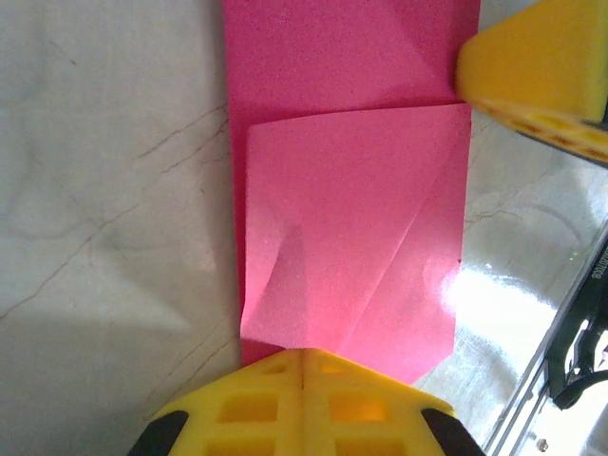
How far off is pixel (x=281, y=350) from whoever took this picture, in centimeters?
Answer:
Somewhere near 8.8 centimeters.
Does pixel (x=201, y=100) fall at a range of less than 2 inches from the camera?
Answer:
No
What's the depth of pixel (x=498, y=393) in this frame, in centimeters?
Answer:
19.9 centimeters.
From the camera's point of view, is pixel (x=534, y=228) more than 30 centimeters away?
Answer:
No
